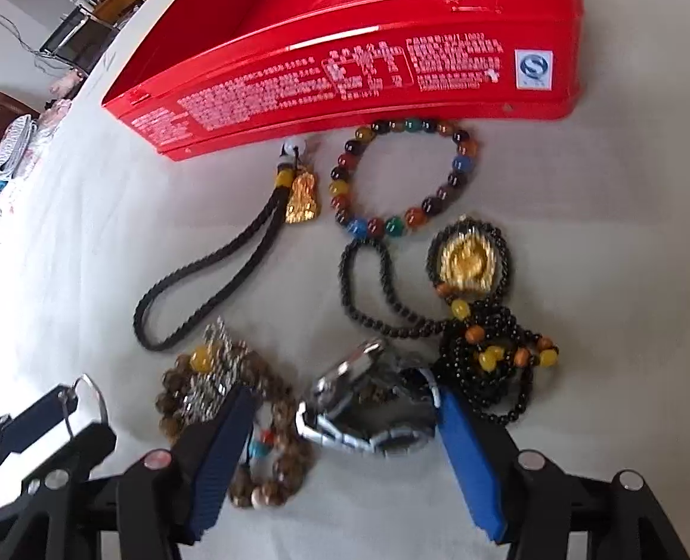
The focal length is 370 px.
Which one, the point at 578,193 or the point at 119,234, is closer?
the point at 578,193

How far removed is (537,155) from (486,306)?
72mm

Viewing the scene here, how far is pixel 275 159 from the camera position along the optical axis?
18.3 cm

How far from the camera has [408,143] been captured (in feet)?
0.51

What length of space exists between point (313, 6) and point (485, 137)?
0.654 ft

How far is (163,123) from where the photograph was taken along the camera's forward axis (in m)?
0.18

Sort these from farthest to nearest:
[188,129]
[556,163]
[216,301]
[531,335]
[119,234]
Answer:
1. [119,234]
2. [188,129]
3. [216,301]
4. [556,163]
5. [531,335]

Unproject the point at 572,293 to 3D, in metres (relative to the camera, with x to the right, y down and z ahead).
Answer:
(0.080, 0.004, 0.112)

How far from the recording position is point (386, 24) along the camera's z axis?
108mm

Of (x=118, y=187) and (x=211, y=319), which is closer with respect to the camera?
(x=211, y=319)

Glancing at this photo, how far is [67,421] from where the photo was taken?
0.15 metres

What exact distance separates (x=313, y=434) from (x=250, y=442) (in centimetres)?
3.5

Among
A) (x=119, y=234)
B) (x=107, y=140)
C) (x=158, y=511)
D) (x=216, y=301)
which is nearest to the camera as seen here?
(x=158, y=511)

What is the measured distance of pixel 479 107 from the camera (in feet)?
0.46

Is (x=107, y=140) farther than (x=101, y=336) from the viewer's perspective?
Yes

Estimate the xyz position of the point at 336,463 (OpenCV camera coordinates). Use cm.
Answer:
(-0.3, 6.7, 12.2)

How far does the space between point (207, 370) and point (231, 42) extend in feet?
0.46

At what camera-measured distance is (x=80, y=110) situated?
38.3cm

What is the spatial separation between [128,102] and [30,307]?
249mm

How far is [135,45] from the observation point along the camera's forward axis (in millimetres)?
383

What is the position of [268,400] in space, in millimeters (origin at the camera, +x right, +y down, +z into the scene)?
(-30, 47, 135)

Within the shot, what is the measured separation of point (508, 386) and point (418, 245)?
62 millimetres

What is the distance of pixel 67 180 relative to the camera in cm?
30.6
